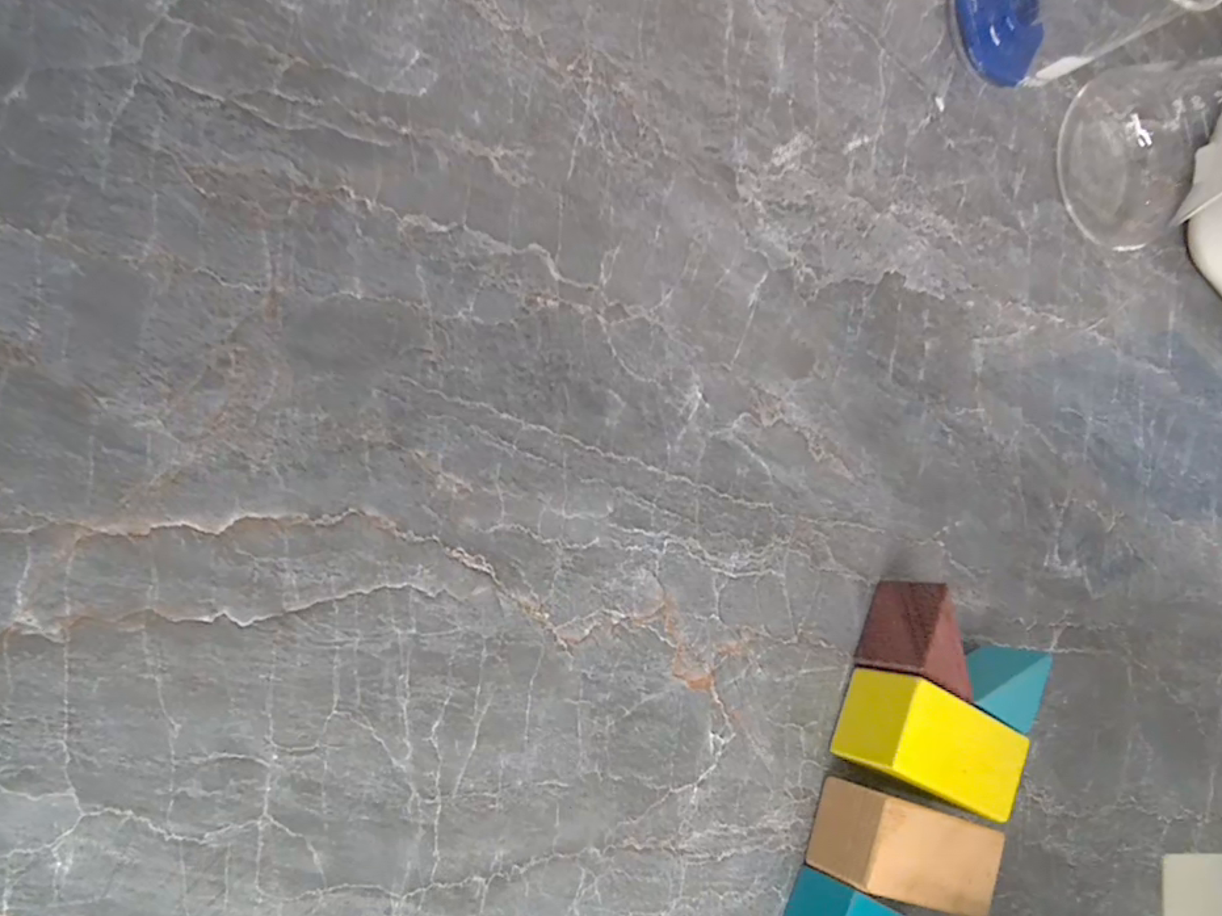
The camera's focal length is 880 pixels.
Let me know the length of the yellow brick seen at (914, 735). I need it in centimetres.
6.6 cm
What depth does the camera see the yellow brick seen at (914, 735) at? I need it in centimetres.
28.0 cm
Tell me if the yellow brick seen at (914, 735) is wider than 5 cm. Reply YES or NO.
NO
